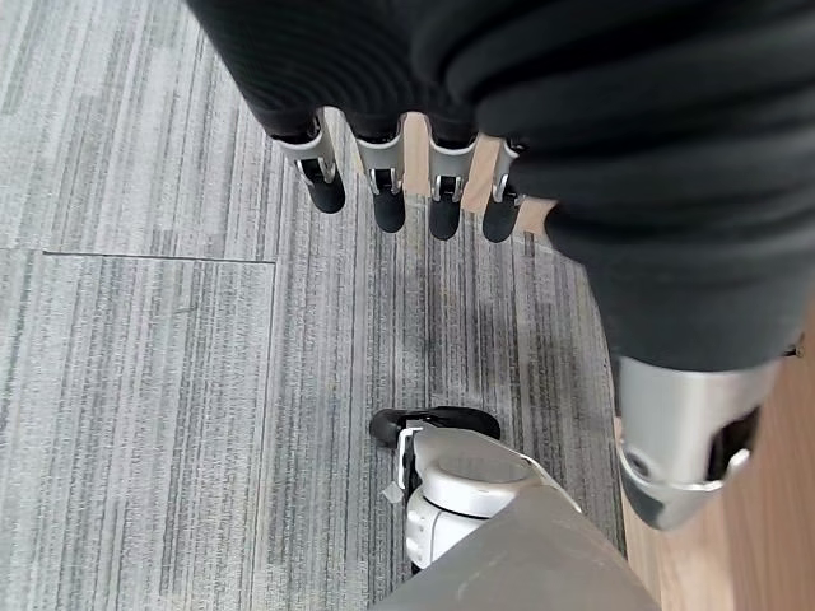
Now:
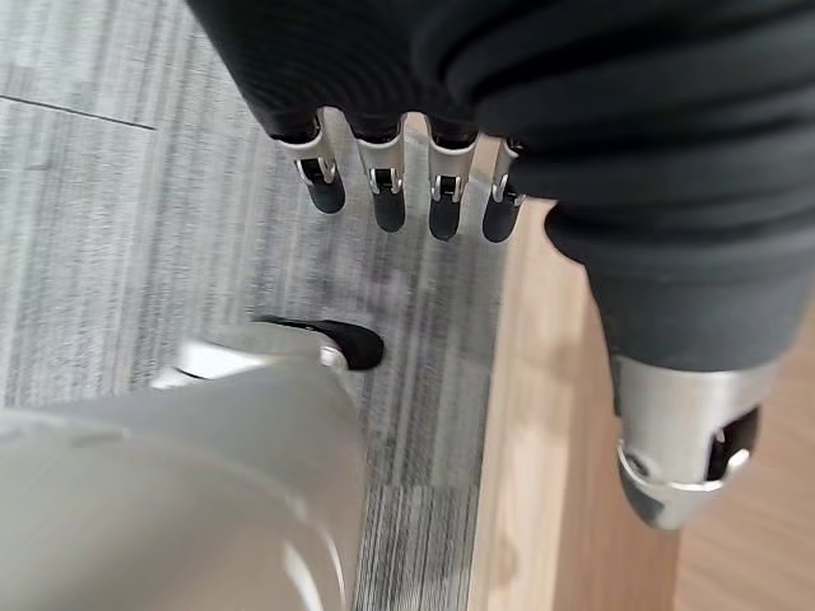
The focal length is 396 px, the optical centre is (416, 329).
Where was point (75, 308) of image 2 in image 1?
[222, 428]
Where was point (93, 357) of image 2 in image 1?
[240, 471]
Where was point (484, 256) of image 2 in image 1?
[579, 320]
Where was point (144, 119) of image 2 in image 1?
[265, 255]
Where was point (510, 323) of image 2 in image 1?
hidden
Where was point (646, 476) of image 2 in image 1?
on the gripper
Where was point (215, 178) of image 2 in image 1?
[327, 294]
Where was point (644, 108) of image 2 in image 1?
on the gripper
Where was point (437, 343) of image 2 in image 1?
[550, 415]
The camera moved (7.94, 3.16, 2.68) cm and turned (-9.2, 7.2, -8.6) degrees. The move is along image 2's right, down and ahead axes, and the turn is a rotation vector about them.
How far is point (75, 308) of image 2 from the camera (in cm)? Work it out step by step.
Same point in image 1: (222, 428)
Lens distortion: small
With the camera's turn undone = (222, 428) rotated by (9.2, -7.2, 8.6) degrees = (152, 332)
Shift in x = 152 - 75 = 77 px
Pixels from centre = 152 - 416 = -264 px
Depth = (focal length * move right - pixels from centre * move ahead) / shift = (396 * 7.94 - (-264) * 2.68) / 77 = (3144.24 - (-707.52)) / 77 = 3851.76 / 77 = 50.0 cm
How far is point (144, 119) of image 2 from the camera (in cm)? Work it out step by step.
Same point in image 1: (265, 255)
Lens distortion: small
With the camera's turn undone = (265, 255) rotated by (9.2, -7.2, 8.6) degrees = (215, 151)
Shift in x = 215 - 144 = 71 px
Pixels from centre = 215 - 416 = -201 px
Depth = (focal length * move right - pixels from centre * move ahead) / shift = (396 * 7.94 - (-201) * 2.68) / 71 = (3144.24 - (-538.68)) / 71 = 3682.92 / 71 = 51.9 cm
